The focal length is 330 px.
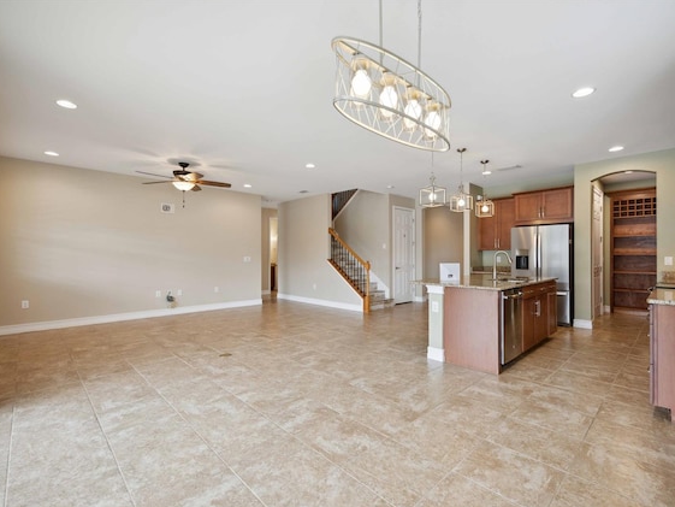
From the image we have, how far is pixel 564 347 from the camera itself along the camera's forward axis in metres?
4.59

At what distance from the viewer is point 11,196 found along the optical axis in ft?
17.8

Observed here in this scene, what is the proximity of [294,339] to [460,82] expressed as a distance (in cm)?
397

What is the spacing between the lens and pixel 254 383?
11.0 ft

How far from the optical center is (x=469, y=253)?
7213mm

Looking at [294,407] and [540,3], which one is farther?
[294,407]

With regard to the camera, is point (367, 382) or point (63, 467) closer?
point (63, 467)

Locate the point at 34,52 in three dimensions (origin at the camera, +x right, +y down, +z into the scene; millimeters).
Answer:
(-2318, -1536, 2555)

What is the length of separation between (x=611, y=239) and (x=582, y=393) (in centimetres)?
585

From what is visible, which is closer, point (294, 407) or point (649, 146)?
point (294, 407)

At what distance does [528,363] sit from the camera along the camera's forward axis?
3.98 metres

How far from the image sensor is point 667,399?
8.63 ft

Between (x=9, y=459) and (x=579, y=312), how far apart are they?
7.27 meters

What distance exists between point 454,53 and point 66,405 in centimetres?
431

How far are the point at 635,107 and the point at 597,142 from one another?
3.88 ft

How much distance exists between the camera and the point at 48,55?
2601 mm

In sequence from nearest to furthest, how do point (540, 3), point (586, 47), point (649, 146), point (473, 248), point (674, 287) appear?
point (540, 3), point (586, 47), point (674, 287), point (649, 146), point (473, 248)

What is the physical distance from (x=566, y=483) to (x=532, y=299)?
2.90m

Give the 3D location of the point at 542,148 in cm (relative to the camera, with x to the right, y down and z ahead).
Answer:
(296, -151, 481)

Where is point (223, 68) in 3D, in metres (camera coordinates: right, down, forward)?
(-0.95, -1.54, 2.77)

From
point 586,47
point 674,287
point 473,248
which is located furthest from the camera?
point 473,248

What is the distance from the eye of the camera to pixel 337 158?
5355 millimetres

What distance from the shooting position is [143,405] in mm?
2869
